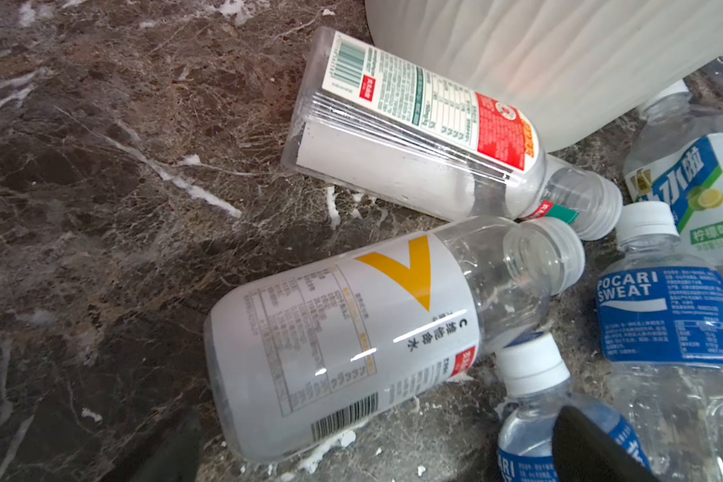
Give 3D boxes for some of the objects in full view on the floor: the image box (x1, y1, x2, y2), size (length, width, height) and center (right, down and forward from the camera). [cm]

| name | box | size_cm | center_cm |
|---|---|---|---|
| clear plastic bottle | [204, 216, 585, 462] | [18.0, 5.8, 7.1] | [2.8, 3.0, 18.2] |

